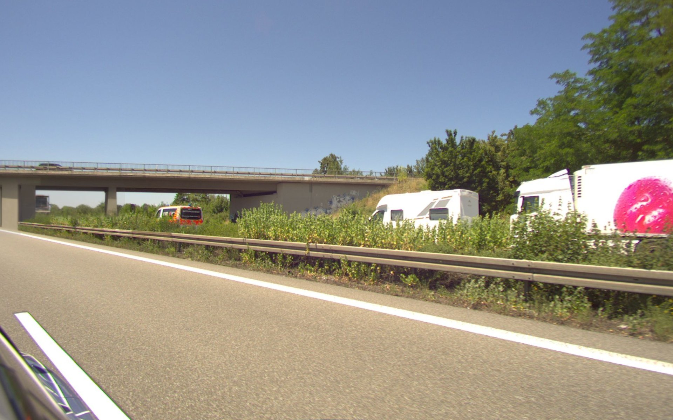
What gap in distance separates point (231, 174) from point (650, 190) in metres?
38.2

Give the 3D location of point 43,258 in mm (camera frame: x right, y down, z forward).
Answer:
(-10056, 1674, 12242)

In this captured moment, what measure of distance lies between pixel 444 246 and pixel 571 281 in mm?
2593

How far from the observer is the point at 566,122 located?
79.7 feet

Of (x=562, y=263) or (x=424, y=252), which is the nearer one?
(x=562, y=263)

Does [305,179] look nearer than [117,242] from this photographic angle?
No

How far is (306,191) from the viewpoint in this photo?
142 ft

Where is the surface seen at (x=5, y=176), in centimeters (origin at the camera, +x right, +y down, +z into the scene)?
(-3650, -347, 3911)

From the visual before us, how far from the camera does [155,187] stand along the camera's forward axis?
41863 mm

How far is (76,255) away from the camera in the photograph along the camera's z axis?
12990mm

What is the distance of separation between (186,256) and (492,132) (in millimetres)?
38169

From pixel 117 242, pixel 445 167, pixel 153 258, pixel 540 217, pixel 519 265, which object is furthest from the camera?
pixel 445 167

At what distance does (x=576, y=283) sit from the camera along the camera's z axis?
4.89m

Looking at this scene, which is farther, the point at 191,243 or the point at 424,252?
the point at 191,243

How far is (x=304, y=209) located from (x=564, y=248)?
125ft

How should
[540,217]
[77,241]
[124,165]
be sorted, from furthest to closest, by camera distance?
[124,165]
[77,241]
[540,217]

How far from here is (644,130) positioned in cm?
2279

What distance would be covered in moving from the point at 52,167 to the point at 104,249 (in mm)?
32433

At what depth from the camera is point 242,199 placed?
4857 centimetres

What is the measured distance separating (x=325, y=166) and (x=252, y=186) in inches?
843

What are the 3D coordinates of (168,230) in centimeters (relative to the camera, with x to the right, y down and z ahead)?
(-734, 93, 1580)

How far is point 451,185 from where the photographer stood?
34.3m

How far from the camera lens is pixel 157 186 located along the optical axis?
41903mm
